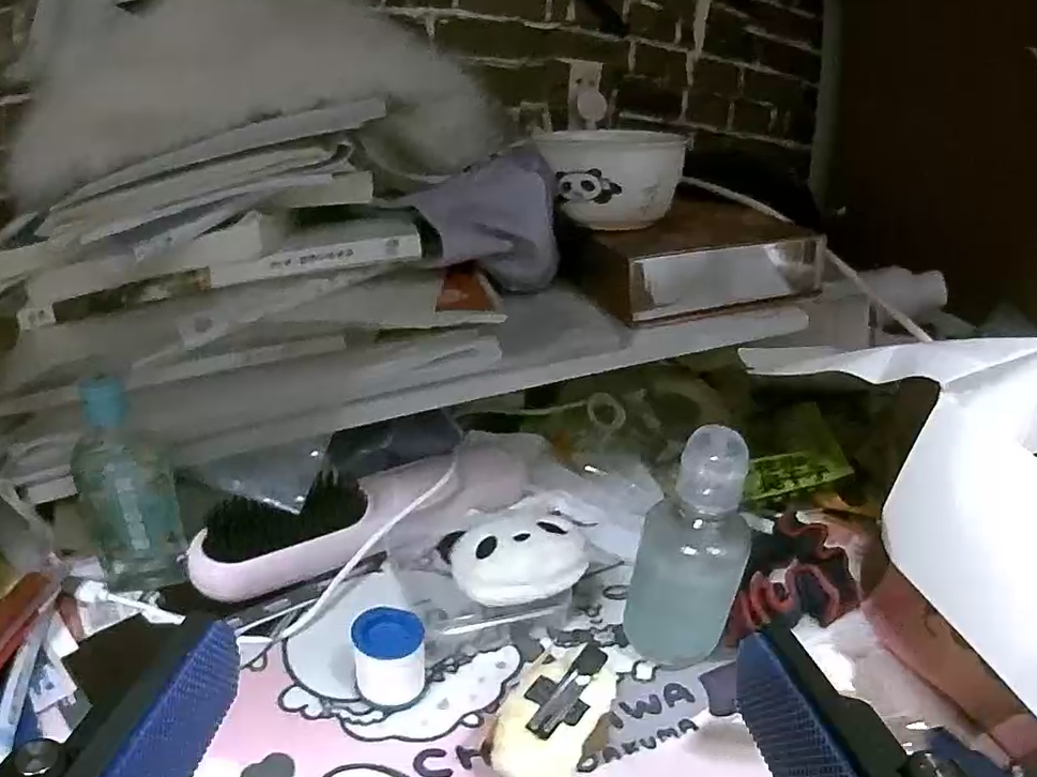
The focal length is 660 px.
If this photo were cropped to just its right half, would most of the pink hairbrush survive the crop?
no

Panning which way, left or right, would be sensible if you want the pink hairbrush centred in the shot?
left

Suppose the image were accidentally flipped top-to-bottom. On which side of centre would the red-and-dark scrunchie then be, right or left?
right

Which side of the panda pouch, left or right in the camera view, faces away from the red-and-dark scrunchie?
left

